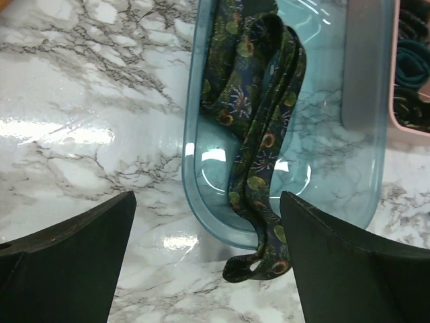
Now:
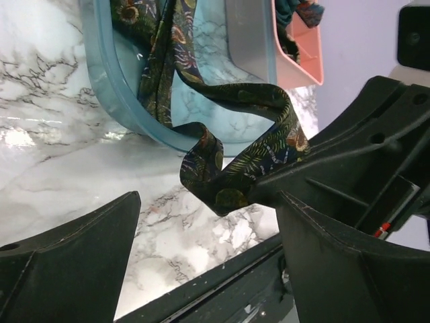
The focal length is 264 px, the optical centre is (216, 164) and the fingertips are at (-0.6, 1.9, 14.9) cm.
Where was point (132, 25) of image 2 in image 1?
[227, 126]
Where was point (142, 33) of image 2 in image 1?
[236, 130]
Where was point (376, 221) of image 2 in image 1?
out of view
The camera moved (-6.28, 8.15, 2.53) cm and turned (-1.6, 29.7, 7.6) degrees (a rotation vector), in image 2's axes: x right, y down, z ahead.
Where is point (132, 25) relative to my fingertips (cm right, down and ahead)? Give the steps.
Match in image 1: (227, 126)
Lens distortion: small
With the camera's turn undone = (227, 126) rotated by (1.6, -29.7, -7.6) degrees = (73, 122)
Parallax in y = 122 - 25 = 97 px
Pixels from centre = 122 - 164 = -42 px
Depth = (focal length * move down - pixels from centre * move ahead) / parallax = (264 * 8.15 - (-42) * 2.53) / 97 = (2151.6 - (-106.26)) / 97 = 2257.86 / 97 = 23.3 cm
Right of the camera: about -7.6 cm
Down from the camera: about -12.4 cm
Offset = (right, down, depth) - fingertips = (-7.6, -12.4, 23.3) - (-0.6, 1.9, 14.9) = (-7.0, -14.3, 8.4) cm
Is that point where the fingertips would close? no
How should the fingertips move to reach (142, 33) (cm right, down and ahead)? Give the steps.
Match in image 1: (236, 130)
Lens distortion: small
With the camera's turn undone = (236, 130) rotated by (1.6, -29.7, -7.6) degrees = (85, 126)
Parallax in y = 126 - 33 = 93 px
Pixels from centre = 126 - 164 = -38 px
Depth = (focal length * move down - pixels from centre * move ahead) / parallax = (264 * 8.15 - (-38) * 2.53) / 93 = (2151.6 - (-96.14)) / 93 = 2247.74 / 93 = 24.2 cm
Right of the camera: about -6.9 cm
Down from the camera: about -12.2 cm
Offset = (right, down, depth) - fingertips = (-6.9, -12.2, 24.2) - (-0.6, 1.9, 14.9) = (-6.3, -14.1, 9.3) cm
Is that point where the fingertips would close? no
